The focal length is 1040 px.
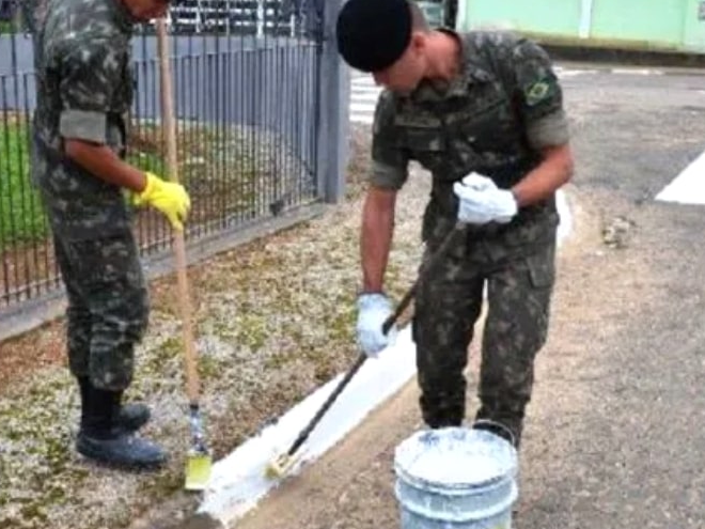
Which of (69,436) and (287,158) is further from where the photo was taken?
(287,158)

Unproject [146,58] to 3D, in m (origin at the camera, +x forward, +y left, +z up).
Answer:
(6.02, 1.19, 1.20)

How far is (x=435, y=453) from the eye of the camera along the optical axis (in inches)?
114

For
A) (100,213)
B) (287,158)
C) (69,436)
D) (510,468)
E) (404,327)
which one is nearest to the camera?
(510,468)

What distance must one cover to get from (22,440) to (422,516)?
184 centimetres

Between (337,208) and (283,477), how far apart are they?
409 centimetres

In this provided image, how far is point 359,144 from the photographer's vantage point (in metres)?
10.7

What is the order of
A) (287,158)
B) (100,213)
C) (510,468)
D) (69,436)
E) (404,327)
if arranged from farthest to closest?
(287,158) → (404,327) → (69,436) → (100,213) → (510,468)

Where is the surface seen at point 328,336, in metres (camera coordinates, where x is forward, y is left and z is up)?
(5.13, 0.12, -0.35)

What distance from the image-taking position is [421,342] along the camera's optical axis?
134 inches

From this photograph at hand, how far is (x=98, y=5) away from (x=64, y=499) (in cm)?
162

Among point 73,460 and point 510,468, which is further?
point 73,460

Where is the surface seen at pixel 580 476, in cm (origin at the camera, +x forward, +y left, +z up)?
(384, -85, -78)

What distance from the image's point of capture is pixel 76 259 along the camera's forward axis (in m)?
3.40

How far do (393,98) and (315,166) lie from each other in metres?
4.53

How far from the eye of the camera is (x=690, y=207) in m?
8.36

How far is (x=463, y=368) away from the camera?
3.46 metres

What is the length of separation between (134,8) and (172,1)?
0.42ft

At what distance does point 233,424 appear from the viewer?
4113 millimetres

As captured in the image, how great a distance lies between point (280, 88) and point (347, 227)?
3.49 feet

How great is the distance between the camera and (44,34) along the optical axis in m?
3.18

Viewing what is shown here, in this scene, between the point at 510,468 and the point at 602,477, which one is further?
the point at 602,477

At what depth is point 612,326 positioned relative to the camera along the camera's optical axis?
5557 mm
